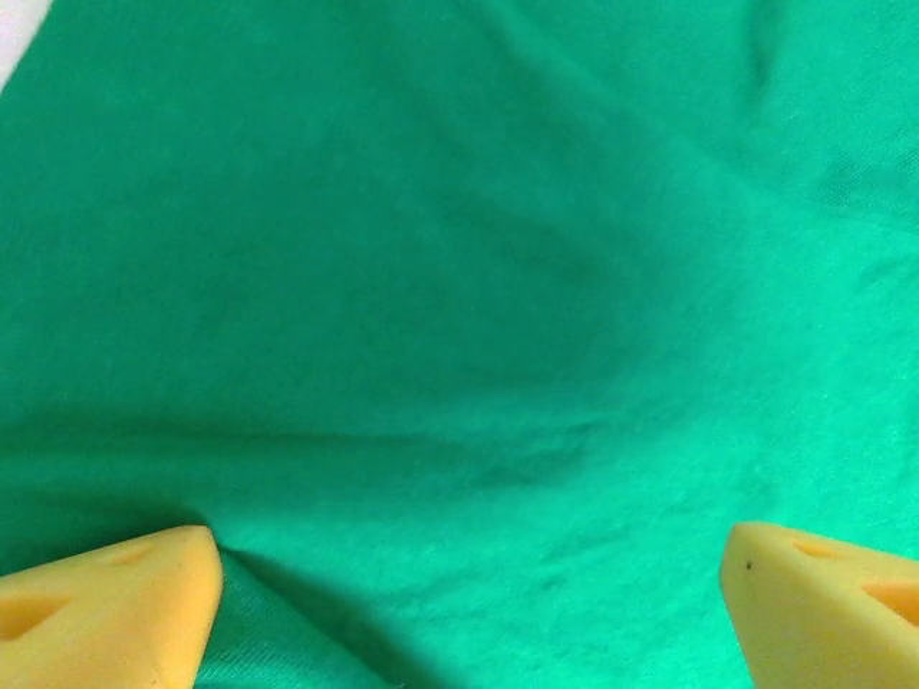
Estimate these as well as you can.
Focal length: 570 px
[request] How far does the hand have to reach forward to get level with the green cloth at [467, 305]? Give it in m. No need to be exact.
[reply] 0.03
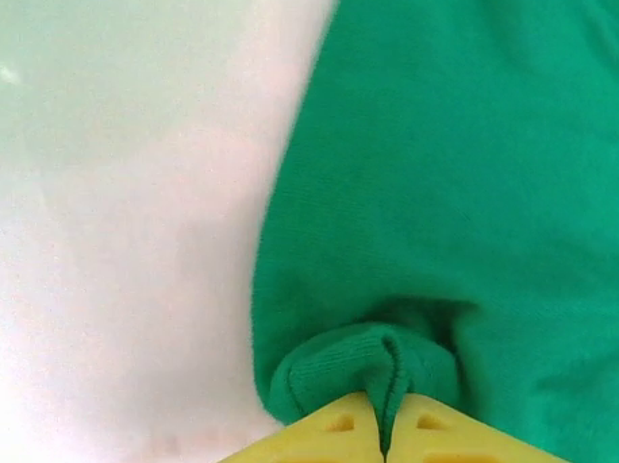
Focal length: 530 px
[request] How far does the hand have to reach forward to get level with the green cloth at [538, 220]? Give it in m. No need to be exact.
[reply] 0.05
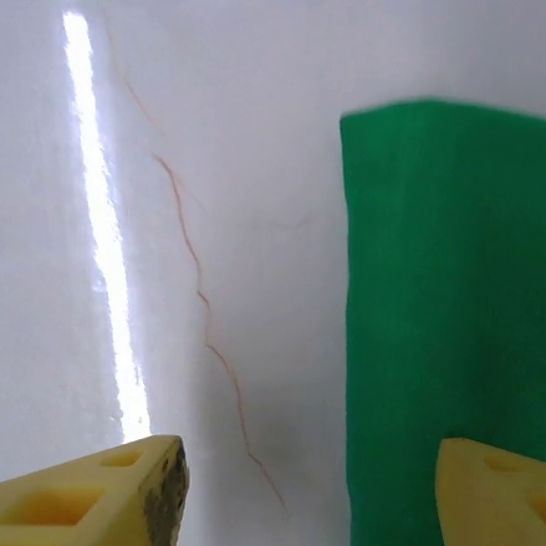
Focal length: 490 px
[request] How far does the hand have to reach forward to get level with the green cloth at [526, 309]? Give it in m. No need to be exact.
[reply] 0.03
